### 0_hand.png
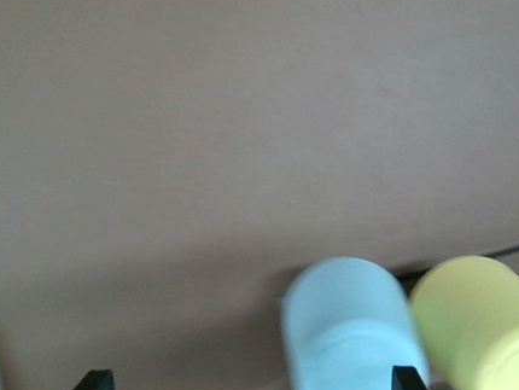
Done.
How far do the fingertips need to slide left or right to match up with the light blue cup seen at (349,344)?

Maybe 4.0 centimeters to the right.

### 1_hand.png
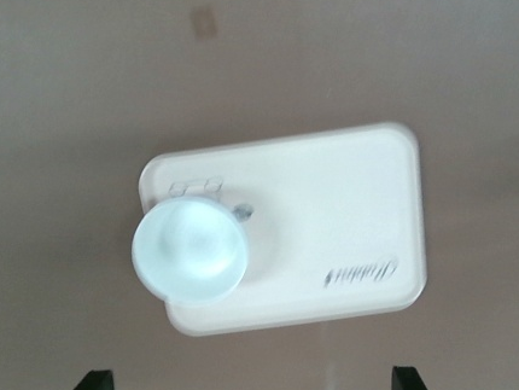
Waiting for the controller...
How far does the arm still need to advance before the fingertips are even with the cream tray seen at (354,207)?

That'd be 37.3 centimeters.

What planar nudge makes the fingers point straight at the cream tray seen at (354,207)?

Adjust 8.8 centimeters to the right and 2.1 centimeters up.

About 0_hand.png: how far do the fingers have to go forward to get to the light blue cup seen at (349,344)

Around 5.0 centimeters to go.

